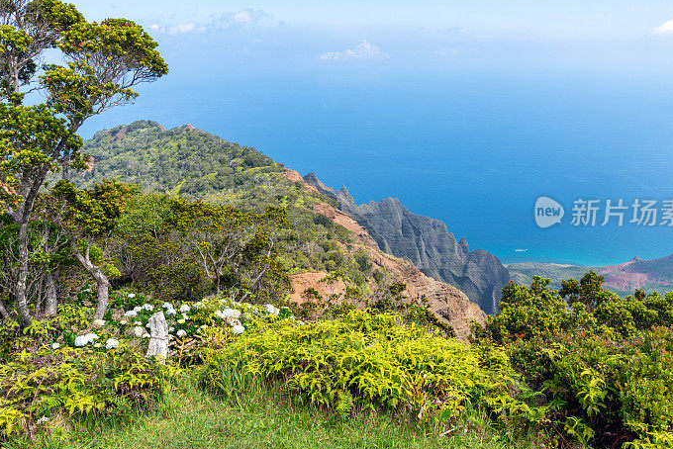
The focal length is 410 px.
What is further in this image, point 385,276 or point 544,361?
point 385,276

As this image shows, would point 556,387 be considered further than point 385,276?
No

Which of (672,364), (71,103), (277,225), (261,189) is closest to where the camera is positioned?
(672,364)

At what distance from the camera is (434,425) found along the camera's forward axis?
3861 millimetres

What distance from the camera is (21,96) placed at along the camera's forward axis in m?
7.25

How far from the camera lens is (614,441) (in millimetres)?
3623

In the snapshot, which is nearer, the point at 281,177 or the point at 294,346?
the point at 294,346

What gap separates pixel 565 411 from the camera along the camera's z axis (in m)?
3.87

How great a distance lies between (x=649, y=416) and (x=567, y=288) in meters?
8.69

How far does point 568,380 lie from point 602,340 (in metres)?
1.06

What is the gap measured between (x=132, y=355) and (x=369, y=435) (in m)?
2.63

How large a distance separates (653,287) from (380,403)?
8607cm

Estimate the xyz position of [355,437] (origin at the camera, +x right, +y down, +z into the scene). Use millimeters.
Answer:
(182, 1927, 3732)

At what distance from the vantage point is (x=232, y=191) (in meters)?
45.8

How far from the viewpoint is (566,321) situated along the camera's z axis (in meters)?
8.46

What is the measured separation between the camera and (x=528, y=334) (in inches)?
351

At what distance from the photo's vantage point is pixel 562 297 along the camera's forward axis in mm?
10969

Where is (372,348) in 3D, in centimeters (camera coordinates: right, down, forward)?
(38, 129, 426)

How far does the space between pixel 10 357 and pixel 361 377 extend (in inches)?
201

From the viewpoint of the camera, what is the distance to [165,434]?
12.7 feet

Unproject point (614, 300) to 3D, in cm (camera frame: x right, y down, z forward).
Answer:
(694, 189, 984)

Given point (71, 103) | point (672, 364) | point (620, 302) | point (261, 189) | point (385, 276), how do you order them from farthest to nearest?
1. point (261, 189)
2. point (385, 276)
3. point (620, 302)
4. point (71, 103)
5. point (672, 364)

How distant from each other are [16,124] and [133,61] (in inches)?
106
